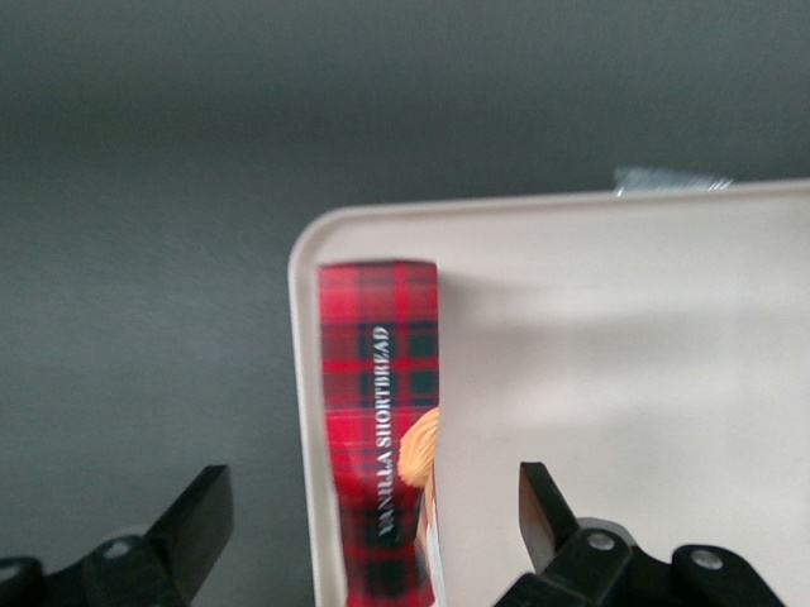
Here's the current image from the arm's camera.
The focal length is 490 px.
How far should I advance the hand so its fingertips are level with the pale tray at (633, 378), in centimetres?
11.3 cm.

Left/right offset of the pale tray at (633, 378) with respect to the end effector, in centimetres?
Right: 14.0 cm.

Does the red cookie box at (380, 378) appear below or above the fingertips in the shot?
Above.

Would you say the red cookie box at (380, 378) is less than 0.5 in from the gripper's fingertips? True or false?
False.

